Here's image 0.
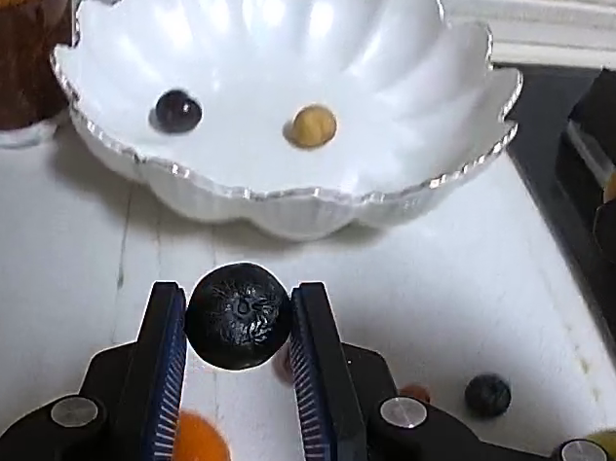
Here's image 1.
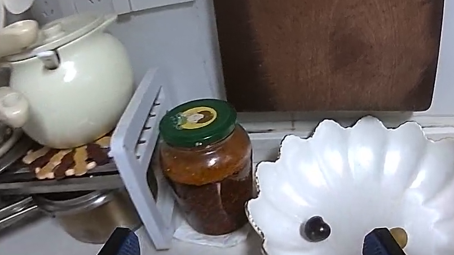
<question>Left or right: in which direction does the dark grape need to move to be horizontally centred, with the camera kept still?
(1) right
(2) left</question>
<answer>2</answer>
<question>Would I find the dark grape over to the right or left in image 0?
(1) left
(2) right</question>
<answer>1</answer>
